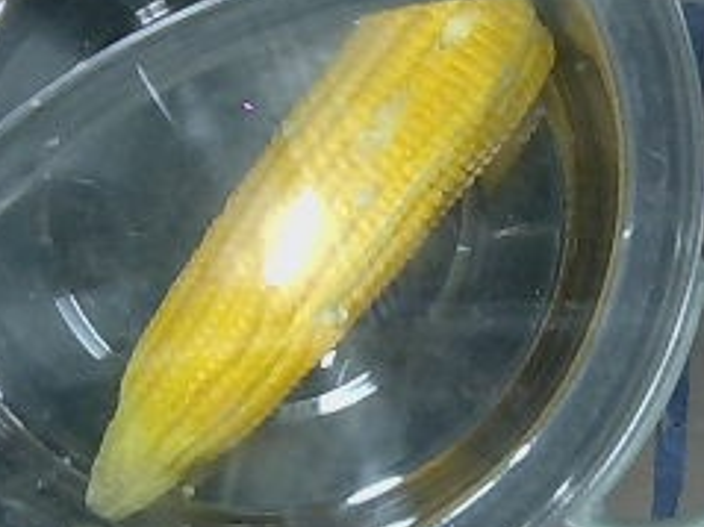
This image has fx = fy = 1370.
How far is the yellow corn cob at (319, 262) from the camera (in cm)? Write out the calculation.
Physical size ≈ 4.8 cm
Edge pixels: (235, 191), (370, 305)
Size in the image = √((370 − 235)² + (305 − 191)²) = 177 px
Depth = focal length × physical size / size in the image = 1370 × 4.8 / 177 = 37.2 cm
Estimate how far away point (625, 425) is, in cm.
33.2
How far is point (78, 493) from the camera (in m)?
0.354
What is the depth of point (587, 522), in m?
0.337
